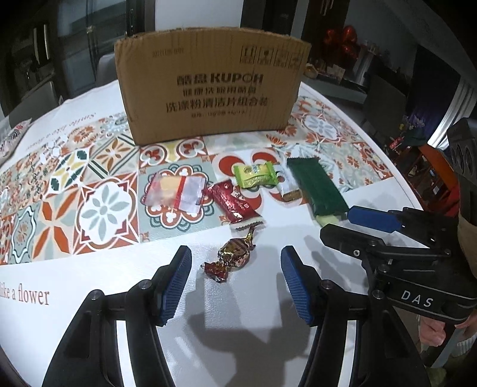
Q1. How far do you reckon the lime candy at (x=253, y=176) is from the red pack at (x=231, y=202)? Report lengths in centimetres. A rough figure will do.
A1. 5

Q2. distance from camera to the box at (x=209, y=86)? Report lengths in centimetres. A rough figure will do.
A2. 18

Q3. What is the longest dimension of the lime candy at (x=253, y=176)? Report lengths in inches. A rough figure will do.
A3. 2

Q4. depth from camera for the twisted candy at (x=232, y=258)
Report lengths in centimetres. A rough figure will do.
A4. 14

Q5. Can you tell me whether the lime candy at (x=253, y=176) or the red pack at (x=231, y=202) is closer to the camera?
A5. red pack

